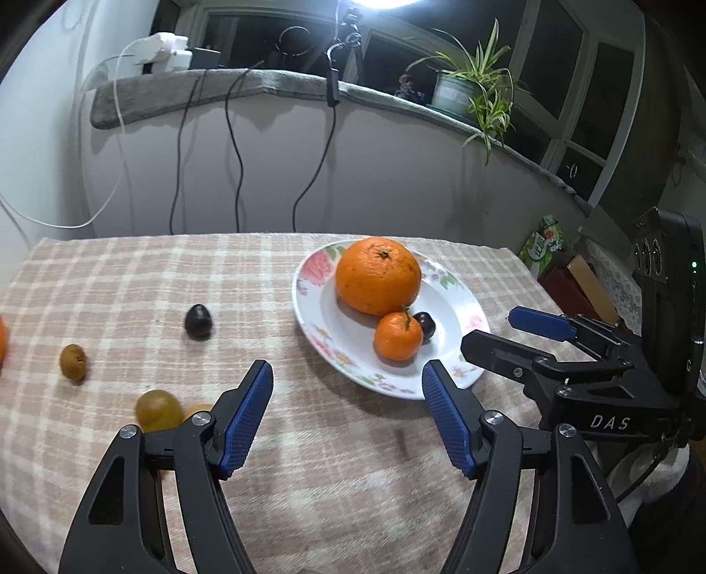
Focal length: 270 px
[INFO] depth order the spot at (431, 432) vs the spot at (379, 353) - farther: spot at (379, 353)
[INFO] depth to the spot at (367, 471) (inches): 5.6
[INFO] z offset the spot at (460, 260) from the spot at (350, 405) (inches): 7.8
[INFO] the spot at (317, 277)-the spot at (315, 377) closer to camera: spot at (315, 377)
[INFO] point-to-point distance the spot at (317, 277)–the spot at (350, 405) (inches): 4.3
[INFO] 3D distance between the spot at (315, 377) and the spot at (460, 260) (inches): 11.4
